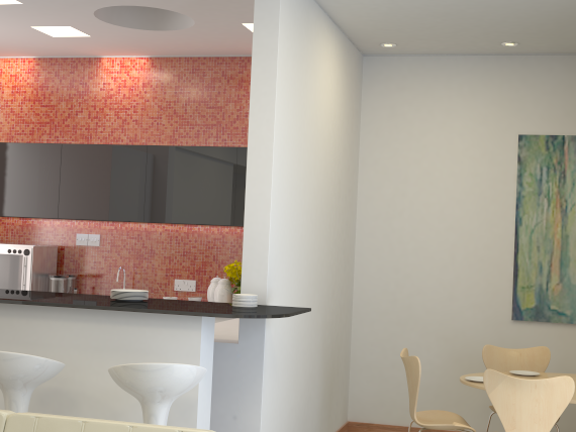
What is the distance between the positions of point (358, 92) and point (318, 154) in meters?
1.42

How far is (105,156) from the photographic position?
7.80 m

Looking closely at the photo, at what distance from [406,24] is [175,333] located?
3089 mm

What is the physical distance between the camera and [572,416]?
276 inches

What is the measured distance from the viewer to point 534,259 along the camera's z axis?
7105 mm

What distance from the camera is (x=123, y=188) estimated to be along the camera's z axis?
25.4ft

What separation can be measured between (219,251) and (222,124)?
1118mm

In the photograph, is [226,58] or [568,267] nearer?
[568,267]

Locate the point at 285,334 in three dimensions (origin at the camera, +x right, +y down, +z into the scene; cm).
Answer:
(-1, 73, 554)

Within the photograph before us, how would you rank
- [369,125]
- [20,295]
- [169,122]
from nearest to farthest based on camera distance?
1. [20,295]
2. [369,125]
3. [169,122]

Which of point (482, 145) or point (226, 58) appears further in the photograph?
point (226, 58)

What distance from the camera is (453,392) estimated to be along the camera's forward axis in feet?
23.8

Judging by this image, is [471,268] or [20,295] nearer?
[20,295]

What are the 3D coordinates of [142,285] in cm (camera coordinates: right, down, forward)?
(-129, 62, 804)

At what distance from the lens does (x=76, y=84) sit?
8293 mm

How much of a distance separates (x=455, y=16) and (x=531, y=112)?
1.40m

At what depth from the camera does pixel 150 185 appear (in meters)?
7.68

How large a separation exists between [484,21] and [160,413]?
3.67m

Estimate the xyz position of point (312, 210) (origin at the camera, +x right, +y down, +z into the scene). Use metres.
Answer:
(0.17, -0.04, 6.08)

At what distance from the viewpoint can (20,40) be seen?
25.4 feet

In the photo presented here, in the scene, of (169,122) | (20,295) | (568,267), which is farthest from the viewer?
(169,122)

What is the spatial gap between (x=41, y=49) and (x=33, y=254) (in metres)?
1.84

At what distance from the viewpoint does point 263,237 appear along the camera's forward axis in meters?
5.15
